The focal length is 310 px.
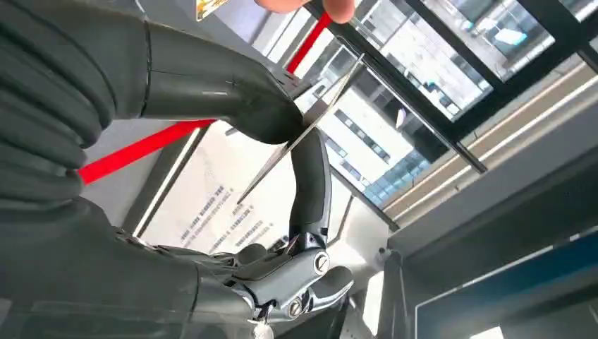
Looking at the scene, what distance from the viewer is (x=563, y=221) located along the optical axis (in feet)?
7.541

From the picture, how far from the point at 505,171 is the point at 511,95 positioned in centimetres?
62.9

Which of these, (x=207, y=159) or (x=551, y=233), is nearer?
(x=551, y=233)

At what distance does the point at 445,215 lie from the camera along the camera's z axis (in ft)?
9.966

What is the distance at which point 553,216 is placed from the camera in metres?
2.343

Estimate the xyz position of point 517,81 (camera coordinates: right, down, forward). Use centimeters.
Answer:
(166.9, -68.9, 230.8)

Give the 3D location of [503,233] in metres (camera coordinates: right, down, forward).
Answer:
(1.776, 0.536, 2.630)

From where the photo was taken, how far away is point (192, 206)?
364.6cm

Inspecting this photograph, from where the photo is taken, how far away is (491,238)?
271.6 centimetres

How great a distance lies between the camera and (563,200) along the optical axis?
7.467 feet

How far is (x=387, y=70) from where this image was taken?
9.798ft

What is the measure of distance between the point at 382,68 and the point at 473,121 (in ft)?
3.202

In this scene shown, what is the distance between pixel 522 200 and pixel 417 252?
1150mm

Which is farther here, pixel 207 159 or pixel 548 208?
pixel 207 159

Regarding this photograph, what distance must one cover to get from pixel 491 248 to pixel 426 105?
1426 millimetres

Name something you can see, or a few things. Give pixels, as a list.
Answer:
- card (303,133)

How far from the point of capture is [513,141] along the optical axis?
2.936m
